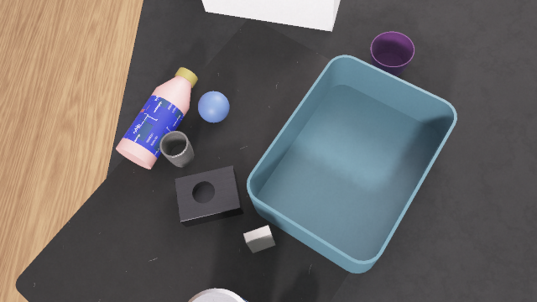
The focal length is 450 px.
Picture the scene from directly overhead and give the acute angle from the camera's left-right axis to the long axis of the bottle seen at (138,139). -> 63 deg
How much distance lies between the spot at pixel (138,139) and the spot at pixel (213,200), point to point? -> 124mm
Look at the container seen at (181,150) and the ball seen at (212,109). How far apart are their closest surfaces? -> 37mm
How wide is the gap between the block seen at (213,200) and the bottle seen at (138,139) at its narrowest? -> 39mm
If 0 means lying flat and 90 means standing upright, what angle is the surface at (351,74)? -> 90 deg
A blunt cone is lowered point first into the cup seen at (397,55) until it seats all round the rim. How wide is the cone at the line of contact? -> 55mm
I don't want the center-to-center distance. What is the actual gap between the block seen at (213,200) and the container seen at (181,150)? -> 23mm
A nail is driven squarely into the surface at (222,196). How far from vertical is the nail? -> 0 deg
